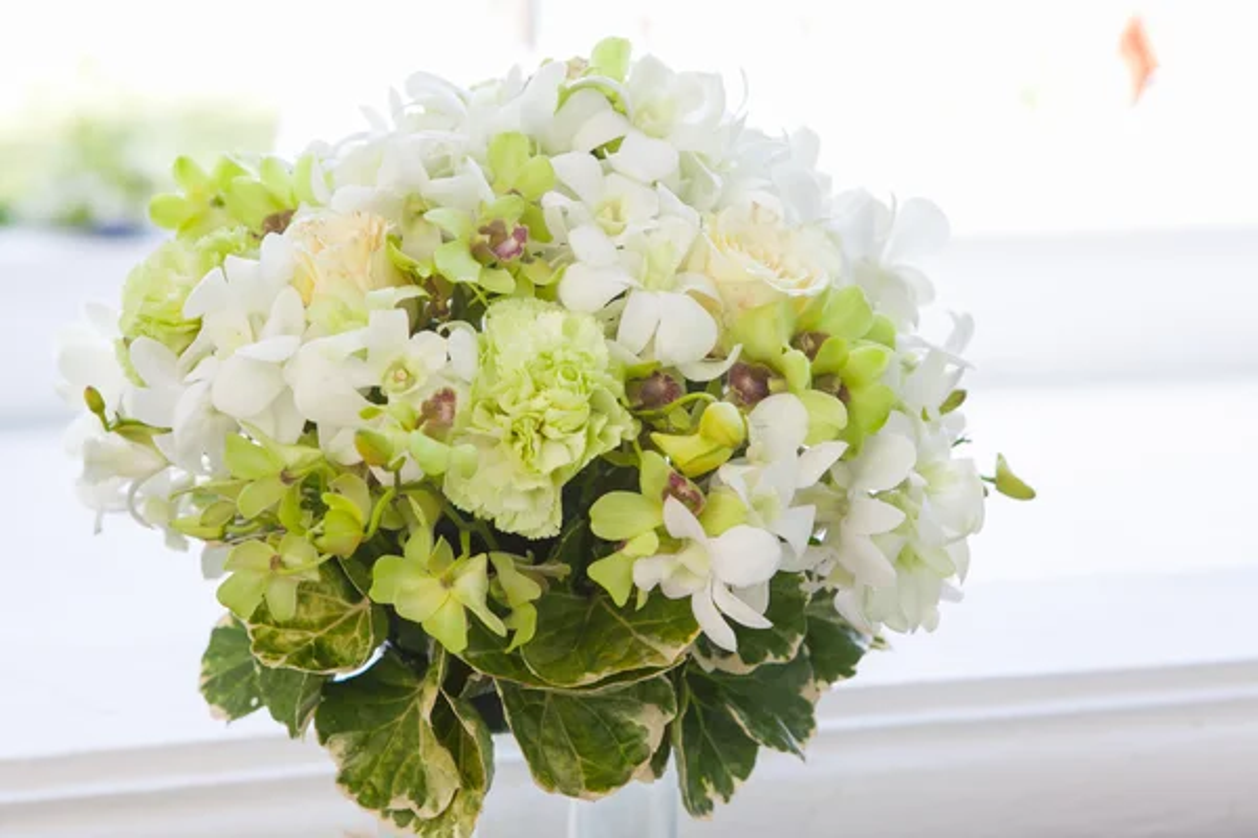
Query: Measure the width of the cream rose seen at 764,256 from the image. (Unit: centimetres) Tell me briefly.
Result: About 4.5 centimeters, judging by the image.
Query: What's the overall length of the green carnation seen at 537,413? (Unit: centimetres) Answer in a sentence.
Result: I make the green carnation seen at 537,413 about 6.7 centimeters.
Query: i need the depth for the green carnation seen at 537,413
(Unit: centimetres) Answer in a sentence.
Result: It's 65.2 centimeters away.
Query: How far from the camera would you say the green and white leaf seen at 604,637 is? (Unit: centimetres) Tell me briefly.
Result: Close to 69.4 centimeters.
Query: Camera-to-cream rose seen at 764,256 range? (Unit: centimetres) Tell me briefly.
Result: Looks like 69.4 centimeters.
